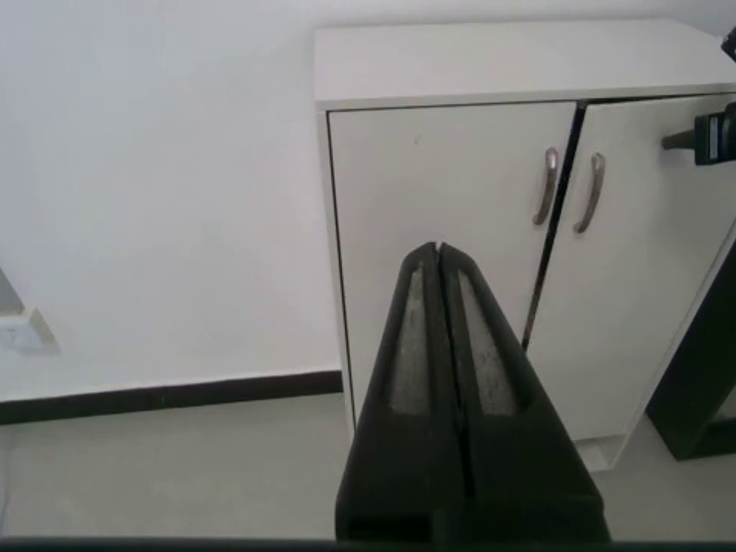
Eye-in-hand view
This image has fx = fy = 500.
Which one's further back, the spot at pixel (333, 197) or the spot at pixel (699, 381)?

The spot at pixel (699, 381)

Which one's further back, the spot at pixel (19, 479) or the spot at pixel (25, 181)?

The spot at pixel (19, 479)

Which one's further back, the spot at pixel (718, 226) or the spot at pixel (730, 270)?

The spot at pixel (730, 270)

